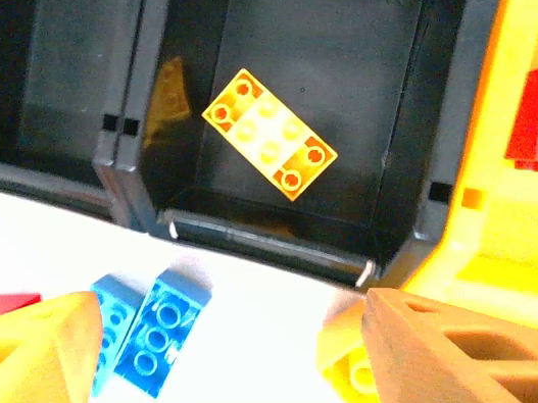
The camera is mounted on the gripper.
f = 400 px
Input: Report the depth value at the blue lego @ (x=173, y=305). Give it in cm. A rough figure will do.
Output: 22 centimetres from the camera.
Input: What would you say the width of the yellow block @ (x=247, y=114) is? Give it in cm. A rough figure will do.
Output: roughly 3 centimetres
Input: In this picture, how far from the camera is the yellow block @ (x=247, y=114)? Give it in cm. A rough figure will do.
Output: 20 centimetres from the camera.
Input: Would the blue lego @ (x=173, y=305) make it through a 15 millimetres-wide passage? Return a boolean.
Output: false
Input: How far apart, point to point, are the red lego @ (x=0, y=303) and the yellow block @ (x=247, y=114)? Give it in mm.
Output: Just about 197 millimetres.
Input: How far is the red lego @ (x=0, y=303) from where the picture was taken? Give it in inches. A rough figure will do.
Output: 10 inches or so.
